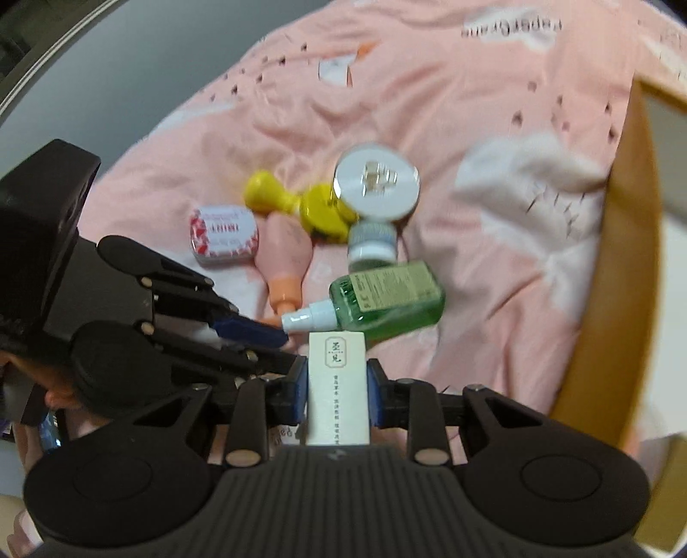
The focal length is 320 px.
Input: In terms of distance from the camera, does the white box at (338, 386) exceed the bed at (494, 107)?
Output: No
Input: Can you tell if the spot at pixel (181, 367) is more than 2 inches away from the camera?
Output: Yes
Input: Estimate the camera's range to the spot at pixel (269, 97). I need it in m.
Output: About 0.344 meters
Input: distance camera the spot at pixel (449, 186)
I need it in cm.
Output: About 23.7 centimeters
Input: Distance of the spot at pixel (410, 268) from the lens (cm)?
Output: About 23.6 centimeters
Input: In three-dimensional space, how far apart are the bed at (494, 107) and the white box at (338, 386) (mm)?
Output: About 267 millimeters
